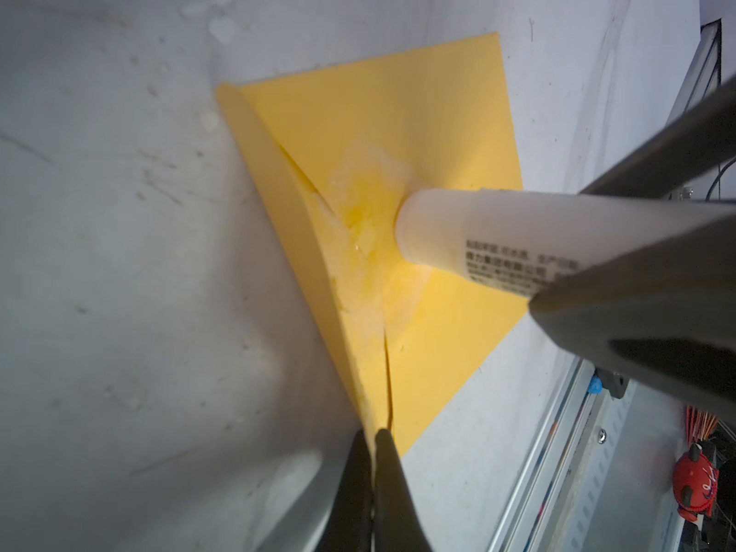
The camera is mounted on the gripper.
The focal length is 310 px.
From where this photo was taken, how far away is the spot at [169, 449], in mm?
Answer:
Around 68mm.
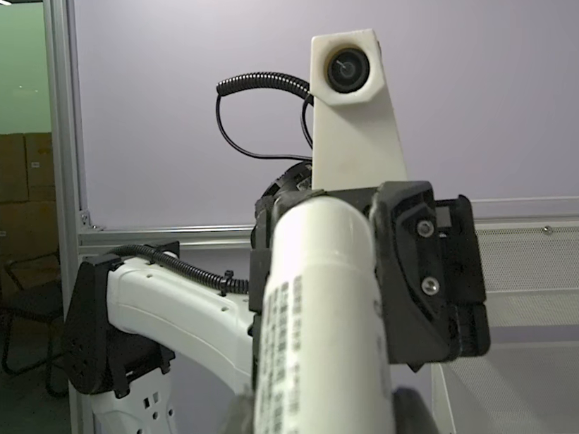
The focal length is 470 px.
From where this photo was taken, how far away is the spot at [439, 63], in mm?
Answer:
Around 689mm.
